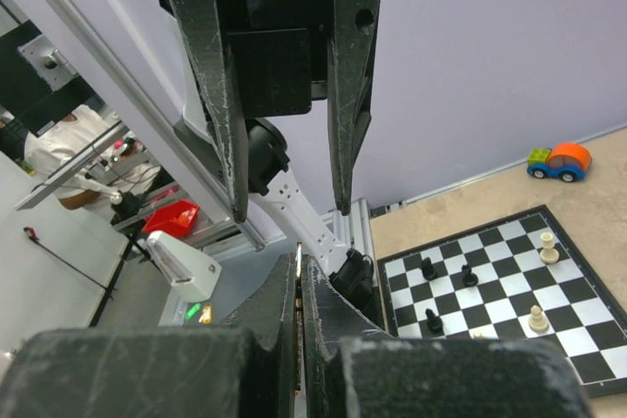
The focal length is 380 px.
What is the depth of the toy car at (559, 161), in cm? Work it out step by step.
True size: about 6.3 cm
Edges: (557, 178), (562, 143)
Size in pixels = sqrt((562 - 557)^2 + (178 - 143)^2) = 35 px
Depth = focal length * true size / size in pixels = 380 * 6.3 / 35 = 68.4 cm
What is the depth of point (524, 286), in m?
0.58
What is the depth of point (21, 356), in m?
0.03
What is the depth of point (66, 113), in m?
1.04
